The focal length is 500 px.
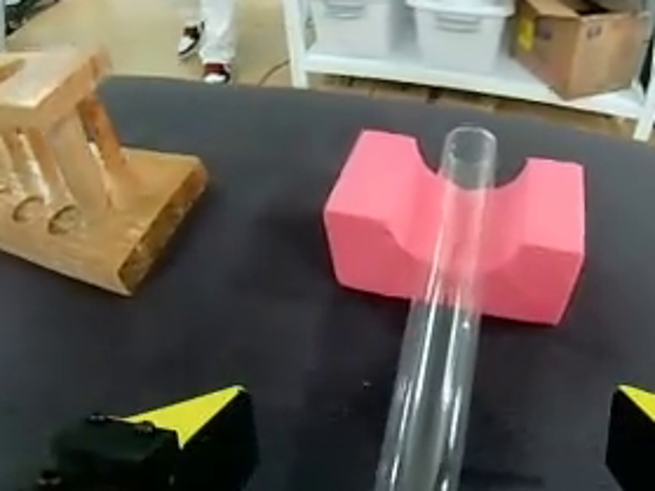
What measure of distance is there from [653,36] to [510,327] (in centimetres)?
149.9

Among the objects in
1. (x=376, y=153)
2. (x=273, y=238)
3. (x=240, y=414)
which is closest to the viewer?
(x=240, y=414)

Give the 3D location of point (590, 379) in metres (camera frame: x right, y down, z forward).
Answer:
(0.083, 0.045, 0.140)

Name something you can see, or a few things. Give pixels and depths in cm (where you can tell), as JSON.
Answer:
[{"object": "clear test tube", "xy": [423, 426]}, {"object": "pink foam block", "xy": [524, 250], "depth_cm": 13.3}]

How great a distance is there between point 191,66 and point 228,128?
76.37 inches

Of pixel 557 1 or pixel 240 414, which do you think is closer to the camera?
pixel 240 414

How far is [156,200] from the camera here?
19.7cm

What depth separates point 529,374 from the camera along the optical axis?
0.476 feet

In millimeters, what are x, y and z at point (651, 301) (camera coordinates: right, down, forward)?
(118, 23, 155)

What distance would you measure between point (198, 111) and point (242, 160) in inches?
2.43

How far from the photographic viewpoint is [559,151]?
0.718 ft

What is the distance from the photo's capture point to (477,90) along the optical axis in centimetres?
149.7

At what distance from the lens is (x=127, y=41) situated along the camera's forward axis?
229.2 centimetres

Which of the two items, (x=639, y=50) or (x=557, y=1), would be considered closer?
(x=557, y=1)

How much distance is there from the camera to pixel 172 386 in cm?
15.8

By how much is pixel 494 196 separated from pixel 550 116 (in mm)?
1521

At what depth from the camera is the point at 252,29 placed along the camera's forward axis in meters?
2.16

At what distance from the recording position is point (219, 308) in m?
0.18
